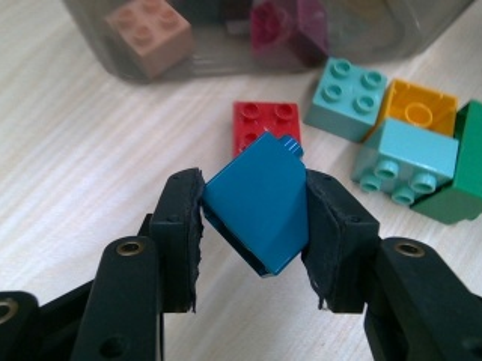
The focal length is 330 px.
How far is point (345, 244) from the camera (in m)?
0.07
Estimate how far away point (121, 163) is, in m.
0.17
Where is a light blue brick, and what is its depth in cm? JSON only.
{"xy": [351, 89], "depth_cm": 16.4}
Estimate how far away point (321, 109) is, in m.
0.16
